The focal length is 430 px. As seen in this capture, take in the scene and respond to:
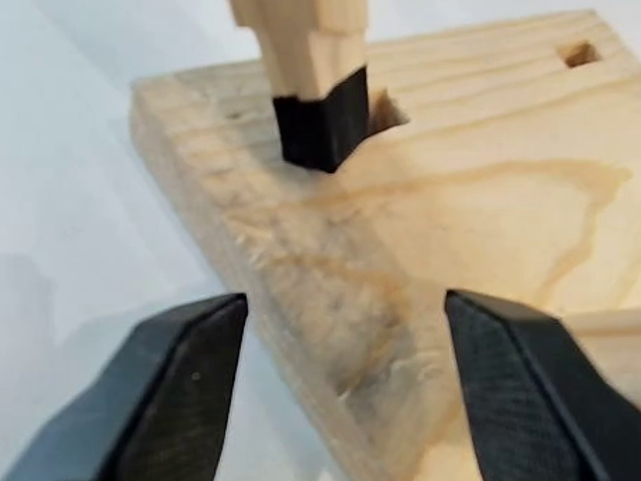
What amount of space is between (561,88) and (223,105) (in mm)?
139

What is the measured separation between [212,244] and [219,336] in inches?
1.50

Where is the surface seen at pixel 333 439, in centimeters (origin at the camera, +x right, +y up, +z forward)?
(0.3, -4.9, 10.1)

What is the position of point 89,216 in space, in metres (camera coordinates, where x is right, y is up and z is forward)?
(-0.059, 0.006, 0.112)

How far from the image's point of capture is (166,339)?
0.224 feet

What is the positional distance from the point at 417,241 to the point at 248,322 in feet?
0.170

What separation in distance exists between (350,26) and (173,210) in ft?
0.214

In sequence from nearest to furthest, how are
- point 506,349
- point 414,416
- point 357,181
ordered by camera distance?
point 506,349 → point 414,416 → point 357,181

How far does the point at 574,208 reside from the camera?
0.479ft

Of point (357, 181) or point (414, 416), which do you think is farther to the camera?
point (357, 181)

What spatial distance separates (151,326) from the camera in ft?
0.236

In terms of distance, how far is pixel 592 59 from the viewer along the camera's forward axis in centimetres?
20.8

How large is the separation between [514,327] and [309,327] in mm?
46

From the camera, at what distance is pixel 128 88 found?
13.7 cm

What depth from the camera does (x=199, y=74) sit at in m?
0.129

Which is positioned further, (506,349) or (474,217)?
(474,217)

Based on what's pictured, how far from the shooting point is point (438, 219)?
127 millimetres

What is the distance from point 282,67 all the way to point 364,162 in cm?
3.8

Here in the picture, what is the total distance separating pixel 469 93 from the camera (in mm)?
162

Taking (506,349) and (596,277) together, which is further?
(596,277)

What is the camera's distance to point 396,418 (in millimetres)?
93

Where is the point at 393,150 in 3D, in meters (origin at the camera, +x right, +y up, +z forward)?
(0.023, 0.028, 0.136)

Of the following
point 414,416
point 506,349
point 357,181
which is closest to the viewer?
point 506,349
